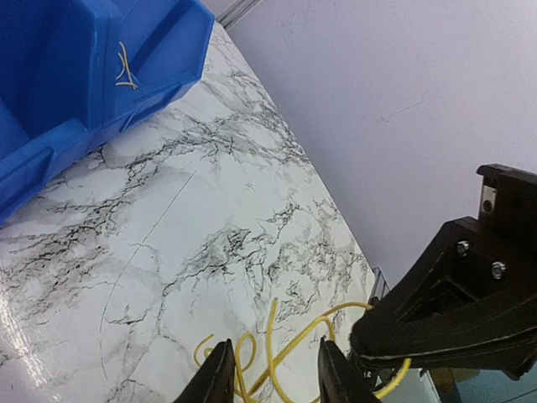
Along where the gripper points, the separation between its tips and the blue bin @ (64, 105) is 79 mm.
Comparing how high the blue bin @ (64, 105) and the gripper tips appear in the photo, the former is higher.
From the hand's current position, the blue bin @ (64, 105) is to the left.
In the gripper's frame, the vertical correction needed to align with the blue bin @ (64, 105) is 88 mm up.
